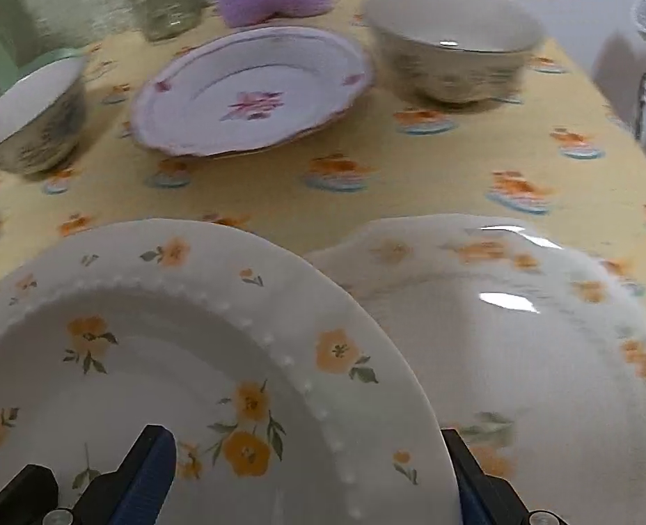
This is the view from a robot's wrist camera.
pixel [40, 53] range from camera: 48.3 cm
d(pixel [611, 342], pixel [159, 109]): 32.8 cm
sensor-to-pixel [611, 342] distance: 15.9 cm
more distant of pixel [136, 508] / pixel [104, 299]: pixel [104, 299]
